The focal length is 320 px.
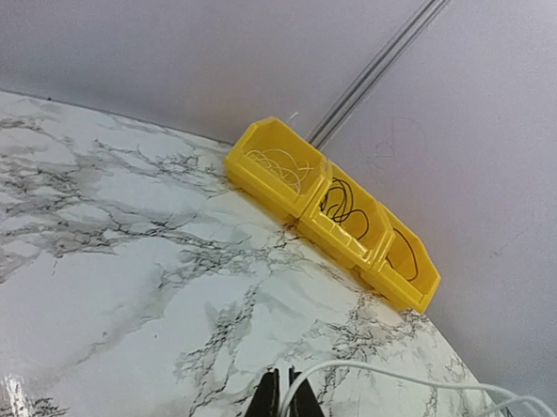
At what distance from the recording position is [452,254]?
21.55 inches

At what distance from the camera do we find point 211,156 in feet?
1.46

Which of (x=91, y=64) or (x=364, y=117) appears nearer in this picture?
(x=91, y=64)

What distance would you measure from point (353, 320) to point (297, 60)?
43.1 centimetres

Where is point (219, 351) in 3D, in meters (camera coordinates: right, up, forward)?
(-0.041, -0.099, 0.203)

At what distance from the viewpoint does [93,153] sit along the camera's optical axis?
0.901 feet

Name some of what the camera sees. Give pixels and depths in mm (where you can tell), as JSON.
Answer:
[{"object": "white wire", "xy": [278, 162]}, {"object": "yellow bins", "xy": [266, 191], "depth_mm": 396}]

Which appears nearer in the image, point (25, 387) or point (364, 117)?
point (25, 387)

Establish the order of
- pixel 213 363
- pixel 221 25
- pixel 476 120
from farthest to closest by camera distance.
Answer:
pixel 476 120, pixel 221 25, pixel 213 363

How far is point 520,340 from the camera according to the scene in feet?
1.47

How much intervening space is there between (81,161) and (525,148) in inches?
27.15

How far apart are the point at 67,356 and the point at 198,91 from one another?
41.0cm

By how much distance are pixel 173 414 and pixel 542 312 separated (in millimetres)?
629

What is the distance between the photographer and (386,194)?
634 mm

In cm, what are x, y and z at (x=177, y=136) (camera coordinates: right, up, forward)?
(-14.1, 10.1, 42.1)

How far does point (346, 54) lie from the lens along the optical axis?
57.5cm

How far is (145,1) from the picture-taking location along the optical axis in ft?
0.98

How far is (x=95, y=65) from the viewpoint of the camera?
31.9 cm
